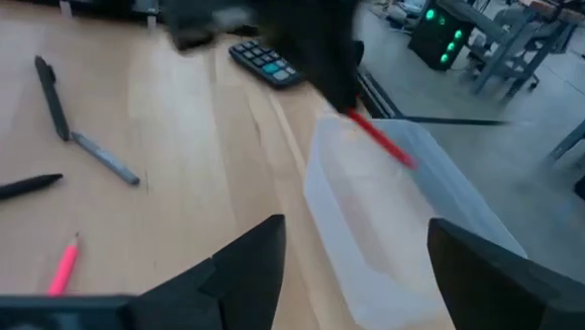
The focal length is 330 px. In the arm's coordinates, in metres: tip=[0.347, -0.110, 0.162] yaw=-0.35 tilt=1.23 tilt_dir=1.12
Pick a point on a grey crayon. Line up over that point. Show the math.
Grey crayon: at (102, 155)
Where the gripper would land: below the image
Error right in the image ≈ -0.181 m
Error up in the image ≈ 0.172 m
Image right, in the arm's axes = (cos(yaw), sin(yaw)) = (cos(-0.35), sin(-0.35)) = (0.939, -0.343)
Image up, in the arm's axes = (-sin(yaw), cos(yaw)) = (0.343, 0.939)
Move = error right × image right + error up × image up = -0.181 × (0.939, -0.343) + 0.172 × (0.343, 0.939) = (-0.111, 0.224) m
Goal = tip + move = (0.347, -0.110) + (-0.111, 0.224) = (0.236, 0.114) m
Length of the move = √((-0.111)² + 0.224²) = 0.250 m
Already lined up (within 0.02 m)? 0.250 ≥ 0.02, so no
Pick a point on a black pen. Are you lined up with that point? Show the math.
Black pen: at (34, 183)
Where the gripper would land: below the image
Error right in the image ≈ -0.208 m
Error up in the image ≈ 0.123 m
Image right, in the arm's axes = (cos(yaw), sin(yaw)) = (cos(-0.35), sin(-0.35)) = (0.939, -0.343)
Image up, in the arm's axes = (-sin(yaw), cos(yaw)) = (0.343, 0.939)
Move = error right × image right + error up × image up = -0.208 × (0.939, -0.343) + 0.123 × (0.343, 0.939) = (-0.153, 0.187) m
Goal = tip + move = (0.347, -0.110) + (-0.153, 0.187) = (0.194, 0.077) m
Length of the move = √((-0.153)² + 0.187²) = 0.242 m
Lined up (within 0.02 m)? 0.242 ≥ 0.02, so no
